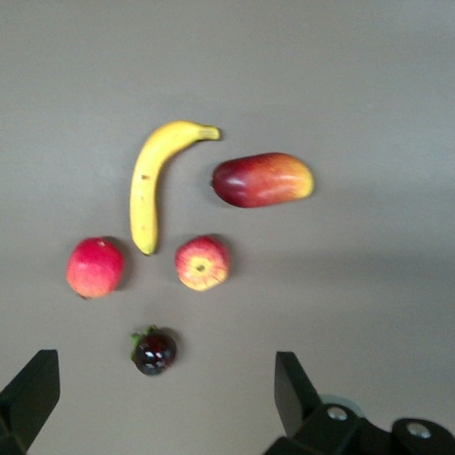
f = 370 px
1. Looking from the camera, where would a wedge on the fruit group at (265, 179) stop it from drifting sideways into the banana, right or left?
left
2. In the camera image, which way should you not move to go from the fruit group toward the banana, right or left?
right
